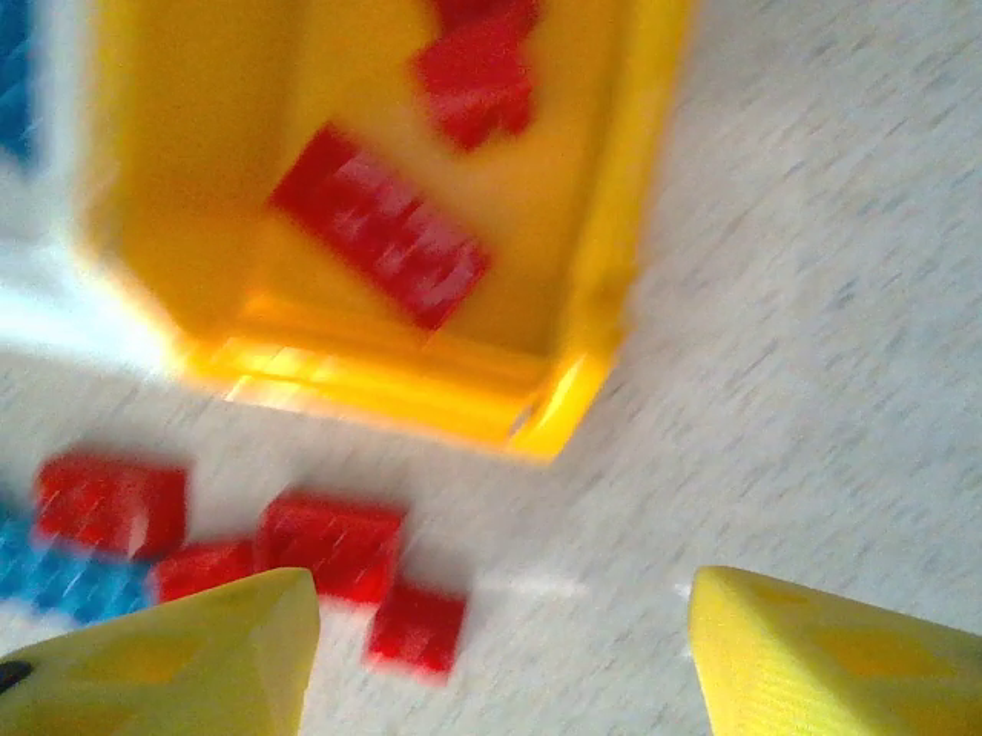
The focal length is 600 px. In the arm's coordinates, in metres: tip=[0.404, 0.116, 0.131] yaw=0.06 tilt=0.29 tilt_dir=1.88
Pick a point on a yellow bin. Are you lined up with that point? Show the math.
Yellow bin: pixel (209, 92)
Going straight down, the gripper lands at: (521, 448)
Gap right in the picture: about -0.080 m
Gap up in the picture: about 0.096 m
Picture right, in the arm's axes = (cos(yaw), sin(yaw)) = (cos(0.06), sin(0.06)) = (0.998, 0.060)
Picture up, in the arm's axes = (-sin(yaw), cos(yaw)) = (-0.060, 0.998)
Move = gap right * picture right + gap up * picture up = -0.080 * (0.998, 0.060) + 0.096 * (-0.060, 0.998) = (-0.086, 0.091) m
Goal = tip + move = (0.404, 0.116) + (-0.086, 0.091) = (0.318, 0.207) m
Distance to move = sqrt((-0.086)^2 + 0.091^2) = 0.125 m
Lined up (within 0.02 m)? 0.125 >= 0.02, so no
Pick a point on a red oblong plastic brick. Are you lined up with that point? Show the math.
Red oblong plastic brick: pixel (111, 505)
Going straight down, the gripper lands at: (521, 448)
Gap right in the picture: about -0.148 m
Gap up in the picture: about -0.033 m
Picture right, in the arm's axes = (cos(yaw), sin(yaw)) = (cos(0.06), sin(0.06)) = (0.998, 0.060)
Picture up, in the arm's axes = (-sin(yaw), cos(yaw)) = (-0.060, 0.998)
Move = gap right * picture right + gap up * picture up = -0.148 * (0.998, 0.060) + (-0.033) * (-0.060, 0.998) = (-0.146, -0.042) m
Goal = tip + move = (0.404, 0.116) + (-0.146, -0.042) = (0.258, 0.074) m
Distance to move = sqrt((-0.146)^2 + (-0.042)^2) = 0.152 m
Lined up (within 0.02 m)? 0.152 >= 0.02, so no
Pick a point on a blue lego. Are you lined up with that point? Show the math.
Blue lego: pixel (46, 575)
Going straight down, the gripper lands at: (521, 448)
Gap right in the picture: about -0.179 m
Gap up in the picture: about -0.061 m
Picture right, in the arm's axes = (cos(yaw), sin(yaw)) = (cos(0.06), sin(0.06)) = (0.998, 0.060)
Picture up, in the arm's axes = (-sin(yaw), cos(yaw)) = (-0.060, 0.998)
Move = gap right * picture right + gap up * picture up = -0.179 * (0.998, 0.060) + (-0.061) * (-0.060, 0.998) = (-0.175, -0.072) m
Goal = tip + move = (0.404, 0.116) + (-0.175, -0.072) = (0.229, 0.044) m
Distance to move = sqrt((-0.175)^2 + (-0.072)^2) = 0.189 m
Lined up (within 0.02 m)? 0.189 >= 0.02, so no
